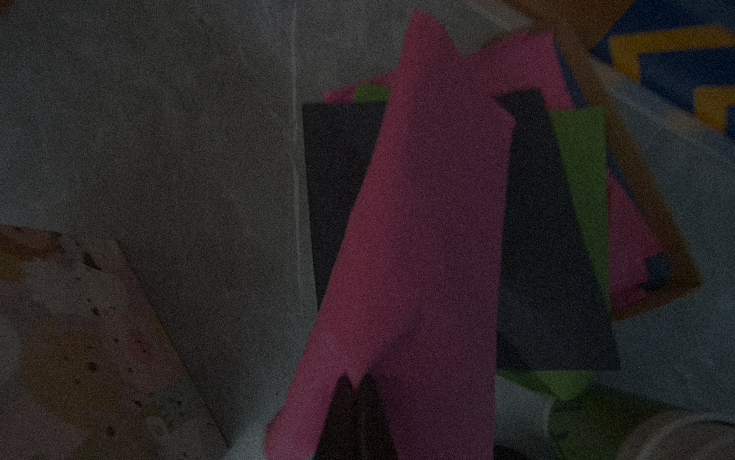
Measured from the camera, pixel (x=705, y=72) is 10.9 inches away.
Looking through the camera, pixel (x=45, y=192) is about 12.3 inches away.
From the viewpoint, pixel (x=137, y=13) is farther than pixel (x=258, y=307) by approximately 2.2 inches.
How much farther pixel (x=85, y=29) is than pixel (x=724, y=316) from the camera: 3.0 inches.
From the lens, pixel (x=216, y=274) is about 11.4 inches away.
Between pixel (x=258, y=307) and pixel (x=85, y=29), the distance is 14.4 inches.
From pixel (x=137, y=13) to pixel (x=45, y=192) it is 8.2 inches.
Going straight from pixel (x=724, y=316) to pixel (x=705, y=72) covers 7.5 inches.
